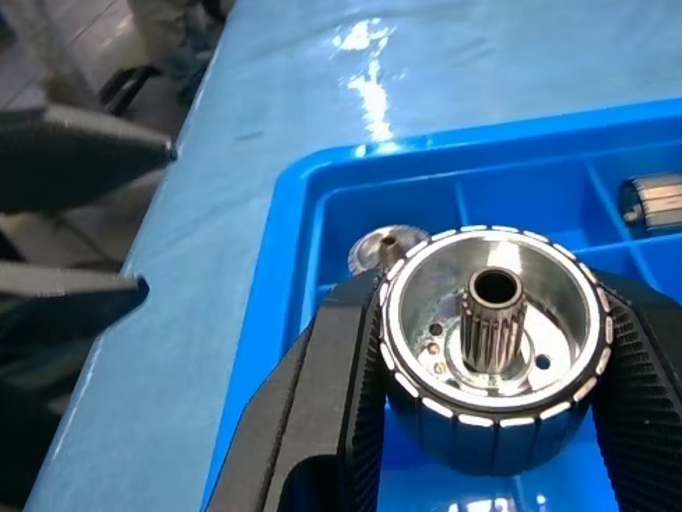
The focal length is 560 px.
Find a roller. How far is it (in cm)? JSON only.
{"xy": [491, 309], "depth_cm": 7.6}
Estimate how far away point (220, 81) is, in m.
0.476
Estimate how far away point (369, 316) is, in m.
0.080
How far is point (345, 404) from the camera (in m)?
0.064
